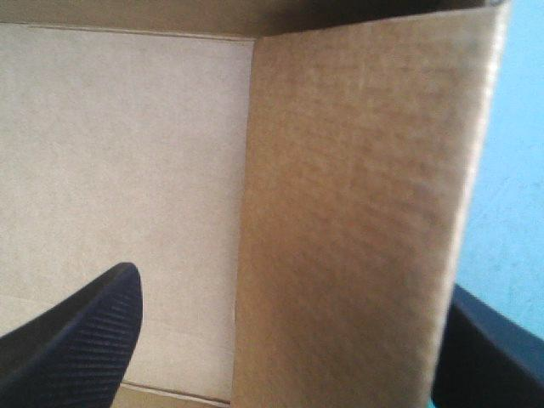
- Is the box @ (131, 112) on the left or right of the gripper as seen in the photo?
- Left.
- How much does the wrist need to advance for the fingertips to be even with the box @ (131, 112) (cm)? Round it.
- 10 cm.
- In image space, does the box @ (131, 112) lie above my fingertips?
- Yes.
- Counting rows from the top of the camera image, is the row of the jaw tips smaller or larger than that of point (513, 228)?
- Larger.
